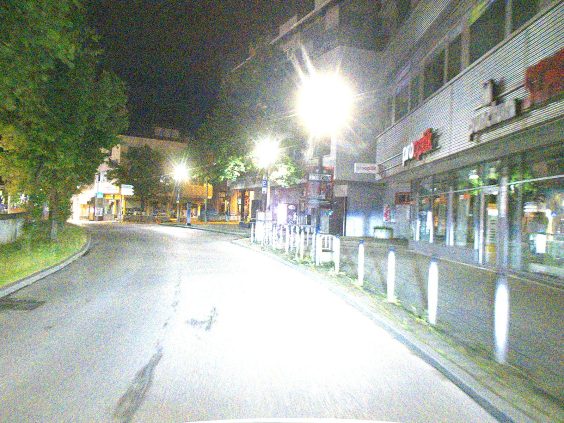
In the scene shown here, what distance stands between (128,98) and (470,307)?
17.6 meters

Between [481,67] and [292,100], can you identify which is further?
[292,100]

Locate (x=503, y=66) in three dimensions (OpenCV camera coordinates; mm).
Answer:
(4731, -2967, 12282)

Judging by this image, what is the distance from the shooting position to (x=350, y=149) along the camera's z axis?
113 ft

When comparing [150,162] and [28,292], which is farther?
[150,162]

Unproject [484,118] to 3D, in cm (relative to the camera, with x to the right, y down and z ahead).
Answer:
(449, -198, 1276)

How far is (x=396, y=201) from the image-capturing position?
1364 inches

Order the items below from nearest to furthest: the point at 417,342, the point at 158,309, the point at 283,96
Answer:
1. the point at 417,342
2. the point at 158,309
3. the point at 283,96

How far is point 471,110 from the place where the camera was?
1407 centimetres

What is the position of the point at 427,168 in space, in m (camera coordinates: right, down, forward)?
(5.09, -1.45, 20.10)

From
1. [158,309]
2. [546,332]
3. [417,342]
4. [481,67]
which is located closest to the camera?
[417,342]

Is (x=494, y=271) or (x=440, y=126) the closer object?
(x=494, y=271)

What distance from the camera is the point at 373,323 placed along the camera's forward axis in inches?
321

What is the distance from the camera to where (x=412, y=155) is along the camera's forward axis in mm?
18822

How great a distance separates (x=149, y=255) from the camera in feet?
63.8

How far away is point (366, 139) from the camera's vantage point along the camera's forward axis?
115ft

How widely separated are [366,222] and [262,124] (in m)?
10.0

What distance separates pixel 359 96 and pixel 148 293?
86.8 ft

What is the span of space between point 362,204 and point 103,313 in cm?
2777

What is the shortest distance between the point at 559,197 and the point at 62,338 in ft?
37.7

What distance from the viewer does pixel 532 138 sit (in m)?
12.5

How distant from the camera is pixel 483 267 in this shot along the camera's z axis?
52.0ft

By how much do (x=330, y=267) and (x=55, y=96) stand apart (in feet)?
30.1
